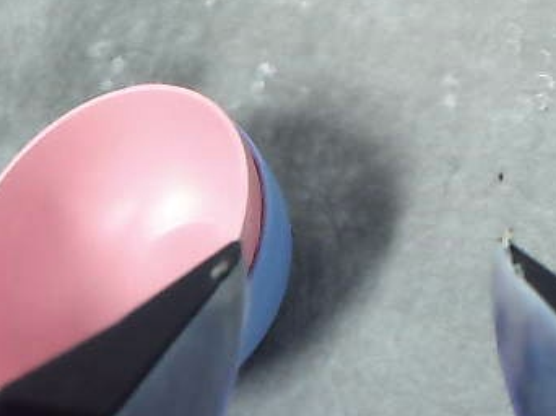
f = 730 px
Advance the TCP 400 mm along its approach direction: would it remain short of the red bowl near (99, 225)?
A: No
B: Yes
A: No
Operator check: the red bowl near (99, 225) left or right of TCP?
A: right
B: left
B: left
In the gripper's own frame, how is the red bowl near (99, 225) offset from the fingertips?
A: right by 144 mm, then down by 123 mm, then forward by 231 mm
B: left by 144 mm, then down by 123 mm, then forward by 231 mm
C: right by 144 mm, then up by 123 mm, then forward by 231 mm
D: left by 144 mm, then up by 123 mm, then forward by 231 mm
B: left by 144 mm, then down by 123 mm, then forward by 231 mm
